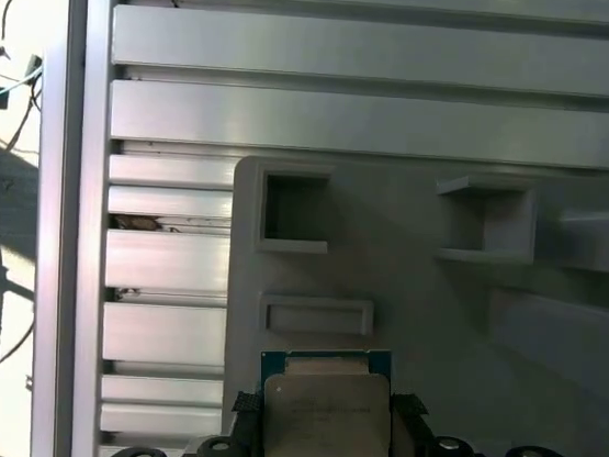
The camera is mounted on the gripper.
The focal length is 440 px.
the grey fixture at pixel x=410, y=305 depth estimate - 23.0 centimeters
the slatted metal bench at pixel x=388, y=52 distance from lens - 23.6 centimeters
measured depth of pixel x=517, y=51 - 23.9 centimeters
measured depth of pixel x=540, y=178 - 23.4 centimeters
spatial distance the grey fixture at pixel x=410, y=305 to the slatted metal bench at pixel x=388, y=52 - 13.6 centimeters
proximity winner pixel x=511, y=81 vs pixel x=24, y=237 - Pixel x=511, y=81
